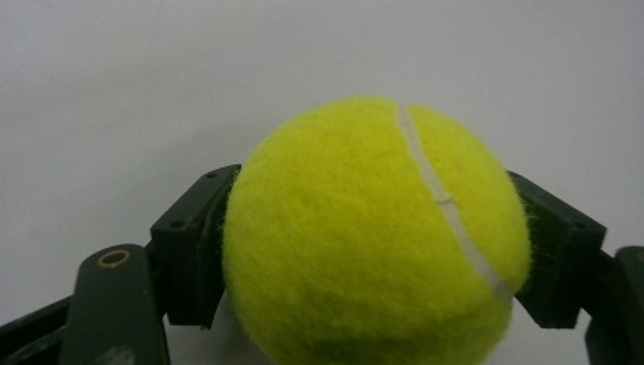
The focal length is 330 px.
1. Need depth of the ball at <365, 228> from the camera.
5.3 cm
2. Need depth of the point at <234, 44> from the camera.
13.6 cm
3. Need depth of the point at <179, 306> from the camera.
7.1 cm
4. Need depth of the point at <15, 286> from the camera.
9.5 cm
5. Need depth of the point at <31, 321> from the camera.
6.1 cm
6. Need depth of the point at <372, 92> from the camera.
13.9 cm
